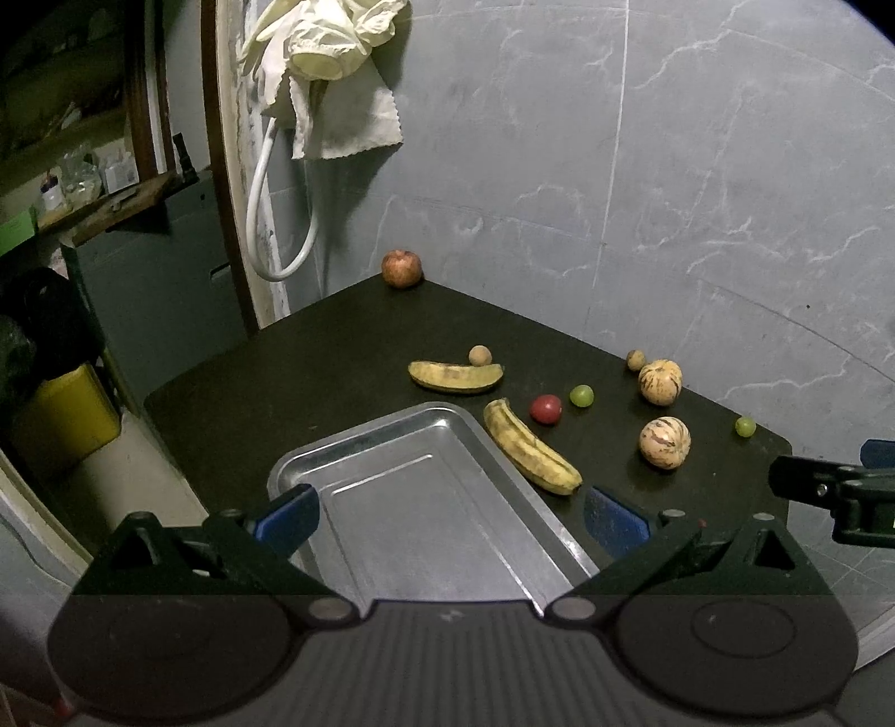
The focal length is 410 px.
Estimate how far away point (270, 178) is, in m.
0.682
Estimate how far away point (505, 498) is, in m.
0.351
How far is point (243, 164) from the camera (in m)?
0.635
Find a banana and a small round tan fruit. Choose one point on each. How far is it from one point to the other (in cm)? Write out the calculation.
Banana: at (532, 458), depth ≈ 35.4 cm
Small round tan fruit: at (663, 438), depth ≈ 35.1 cm
Difference across the image ≈ 12.9 cm
Depth difference = 35.4 − 35.1 = 0.3 cm
Distance = √(difference across the image² + depth difference²) = √(12.9² + 0.3²) = 12.9 cm
